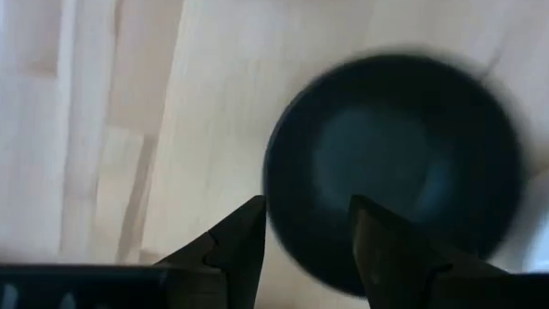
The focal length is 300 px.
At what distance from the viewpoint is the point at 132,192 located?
0.869ft

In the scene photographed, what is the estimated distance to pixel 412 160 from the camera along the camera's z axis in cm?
21.5

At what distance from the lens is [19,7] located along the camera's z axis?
0.786 feet

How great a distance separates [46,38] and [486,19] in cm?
34.2

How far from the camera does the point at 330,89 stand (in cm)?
19.7

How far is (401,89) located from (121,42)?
0.707ft

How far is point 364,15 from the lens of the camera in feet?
0.738

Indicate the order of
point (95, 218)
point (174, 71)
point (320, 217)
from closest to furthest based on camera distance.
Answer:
point (320, 217) < point (174, 71) < point (95, 218)

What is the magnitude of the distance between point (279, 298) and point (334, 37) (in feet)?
0.760

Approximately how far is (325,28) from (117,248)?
0.865 ft

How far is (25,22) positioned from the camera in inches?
9.51

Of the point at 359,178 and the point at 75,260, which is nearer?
the point at 359,178

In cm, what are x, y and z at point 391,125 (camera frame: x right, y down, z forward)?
(8.3, -2.0, 21.2)

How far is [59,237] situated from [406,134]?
0.314 m

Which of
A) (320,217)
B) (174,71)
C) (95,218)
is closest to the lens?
(320,217)

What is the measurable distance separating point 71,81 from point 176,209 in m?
0.136

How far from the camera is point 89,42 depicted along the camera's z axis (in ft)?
0.793

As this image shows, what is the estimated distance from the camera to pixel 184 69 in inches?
9.49

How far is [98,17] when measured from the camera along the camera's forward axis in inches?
9.35

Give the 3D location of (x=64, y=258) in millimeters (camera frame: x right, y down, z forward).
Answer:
(-197, 98, 282)

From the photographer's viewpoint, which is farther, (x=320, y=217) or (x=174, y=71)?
(x=174, y=71)

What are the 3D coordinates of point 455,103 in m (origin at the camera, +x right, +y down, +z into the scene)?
(0.114, -0.032, 0.186)

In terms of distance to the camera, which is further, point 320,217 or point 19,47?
point 19,47
